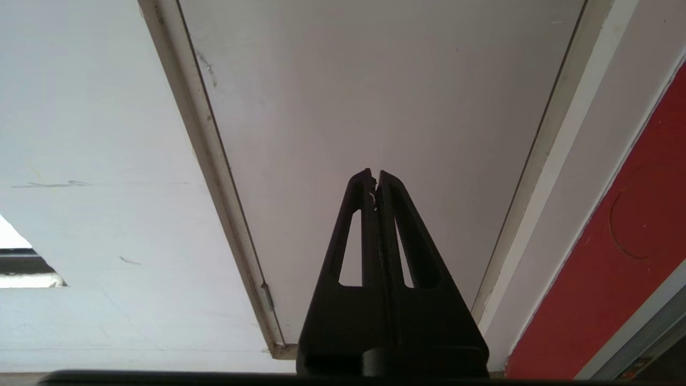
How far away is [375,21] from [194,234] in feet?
1.593

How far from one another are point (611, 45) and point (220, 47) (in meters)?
0.503

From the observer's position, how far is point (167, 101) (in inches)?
19.06

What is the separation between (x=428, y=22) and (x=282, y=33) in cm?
18.9

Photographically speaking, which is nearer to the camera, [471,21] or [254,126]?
[471,21]

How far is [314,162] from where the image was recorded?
1.914 feet

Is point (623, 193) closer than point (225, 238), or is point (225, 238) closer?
point (623, 193)

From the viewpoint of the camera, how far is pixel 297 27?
449 millimetres

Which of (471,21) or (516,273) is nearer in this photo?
(471,21)

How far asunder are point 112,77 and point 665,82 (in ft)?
2.392

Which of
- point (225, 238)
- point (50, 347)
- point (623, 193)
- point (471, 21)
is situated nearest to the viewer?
point (471, 21)

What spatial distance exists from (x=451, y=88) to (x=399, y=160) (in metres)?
0.138

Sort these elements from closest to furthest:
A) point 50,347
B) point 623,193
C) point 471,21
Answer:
point 471,21, point 623,193, point 50,347

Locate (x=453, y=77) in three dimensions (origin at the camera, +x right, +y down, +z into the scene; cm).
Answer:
(15.3, -17.0, 48.9)

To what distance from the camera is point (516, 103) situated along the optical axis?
51.3cm

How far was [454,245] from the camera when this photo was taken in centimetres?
71.0

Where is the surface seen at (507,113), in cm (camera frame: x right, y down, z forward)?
(24.6, -12.7, 52.3)

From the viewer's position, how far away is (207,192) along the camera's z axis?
1.933 feet

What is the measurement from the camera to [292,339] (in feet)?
3.186

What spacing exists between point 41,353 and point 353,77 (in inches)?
47.10

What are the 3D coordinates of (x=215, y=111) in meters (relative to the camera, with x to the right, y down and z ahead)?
(-0.194, -0.131, 0.524)

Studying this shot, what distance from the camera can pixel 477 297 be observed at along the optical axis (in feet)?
2.706

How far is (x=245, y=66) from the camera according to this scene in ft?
1.580
